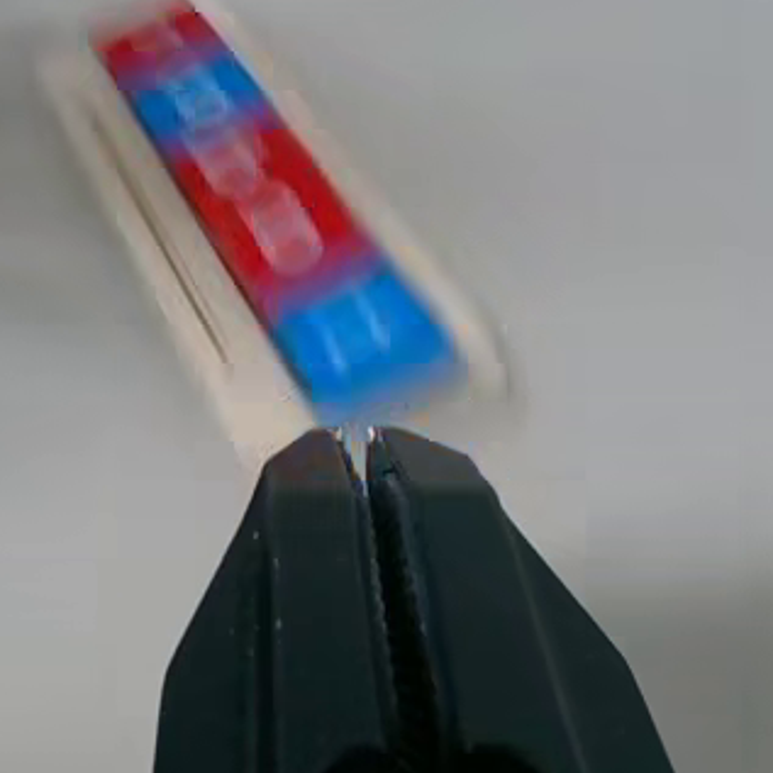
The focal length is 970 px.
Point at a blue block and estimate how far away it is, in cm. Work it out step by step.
Position in the image: (362, 345)
Edge pixels: (295, 376), (430, 312)
Size in the image = √((430 − 295)² + (376 − 312)²) = 149 px
Real size ≈ 3.3 cm
Distance = focal length × real size ÷ size in the image = 970 × 3.3 ÷ 149 = 21.5 cm
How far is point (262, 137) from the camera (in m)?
0.251
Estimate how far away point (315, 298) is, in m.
0.220
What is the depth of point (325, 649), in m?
0.064
